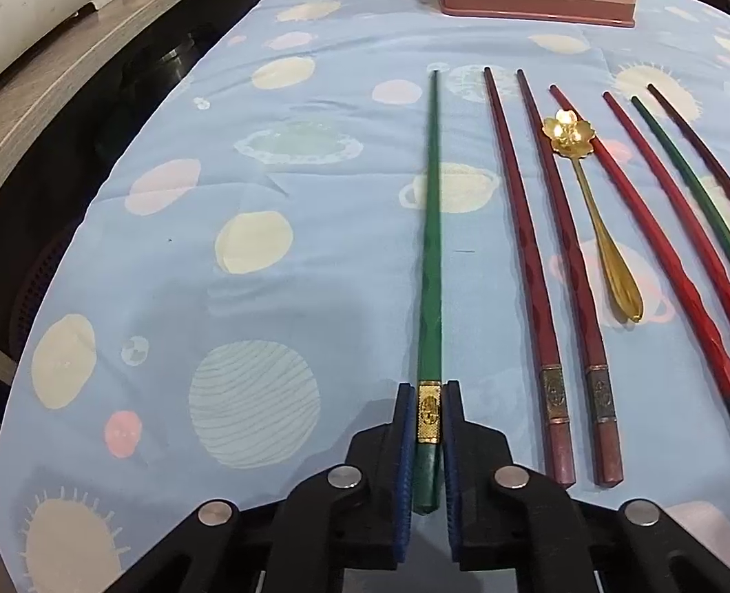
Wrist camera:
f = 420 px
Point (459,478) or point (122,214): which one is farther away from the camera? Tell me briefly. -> Looks like point (122,214).
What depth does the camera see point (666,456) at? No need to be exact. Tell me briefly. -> Estimated at 10 cm.
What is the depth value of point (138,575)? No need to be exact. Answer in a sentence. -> It's about 5 cm away.
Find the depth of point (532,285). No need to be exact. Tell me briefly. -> 15 cm from the camera.
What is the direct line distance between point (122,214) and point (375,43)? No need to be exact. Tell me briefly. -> Approximately 21 cm.
